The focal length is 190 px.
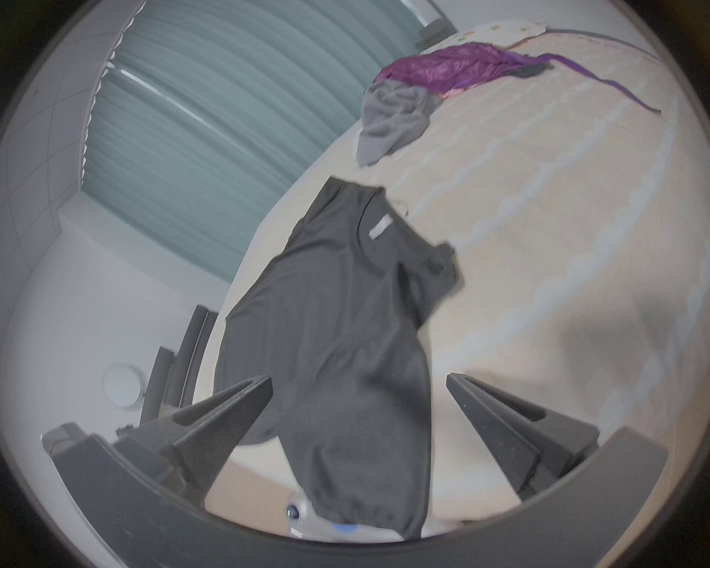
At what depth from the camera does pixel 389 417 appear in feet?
0.364

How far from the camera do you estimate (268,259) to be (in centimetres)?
55.2

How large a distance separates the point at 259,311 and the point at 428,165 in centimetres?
40.8

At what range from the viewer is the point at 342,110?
1117mm

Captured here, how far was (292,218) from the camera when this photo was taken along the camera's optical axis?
24.00 inches

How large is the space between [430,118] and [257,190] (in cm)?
167.8

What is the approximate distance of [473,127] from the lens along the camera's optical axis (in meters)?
0.196

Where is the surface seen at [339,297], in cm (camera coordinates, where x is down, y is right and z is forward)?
(1.6, -1.7, 21.6)

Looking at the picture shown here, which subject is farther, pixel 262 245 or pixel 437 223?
pixel 262 245

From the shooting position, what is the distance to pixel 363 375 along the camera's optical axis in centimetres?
14.4

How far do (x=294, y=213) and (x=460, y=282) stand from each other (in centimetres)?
62.5

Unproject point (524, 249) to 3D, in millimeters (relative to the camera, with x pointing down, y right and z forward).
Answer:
(-24, 117, 105)

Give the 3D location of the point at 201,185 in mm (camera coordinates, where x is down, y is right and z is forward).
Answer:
(-923, -1436, 1373)

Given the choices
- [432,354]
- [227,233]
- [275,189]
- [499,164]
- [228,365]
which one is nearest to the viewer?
[432,354]

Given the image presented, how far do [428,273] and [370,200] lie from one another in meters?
0.175

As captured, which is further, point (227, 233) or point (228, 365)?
point (227, 233)

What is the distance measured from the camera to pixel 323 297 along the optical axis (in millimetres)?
239

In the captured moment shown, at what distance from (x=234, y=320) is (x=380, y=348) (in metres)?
0.520

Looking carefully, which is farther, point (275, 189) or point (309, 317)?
point (275, 189)

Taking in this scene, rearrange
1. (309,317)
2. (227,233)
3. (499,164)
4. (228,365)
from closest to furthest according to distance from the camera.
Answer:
(499,164) < (309,317) < (228,365) < (227,233)

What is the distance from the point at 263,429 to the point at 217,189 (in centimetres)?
200.8

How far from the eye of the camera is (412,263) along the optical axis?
0.545ft

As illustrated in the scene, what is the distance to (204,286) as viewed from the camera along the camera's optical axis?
2126 mm
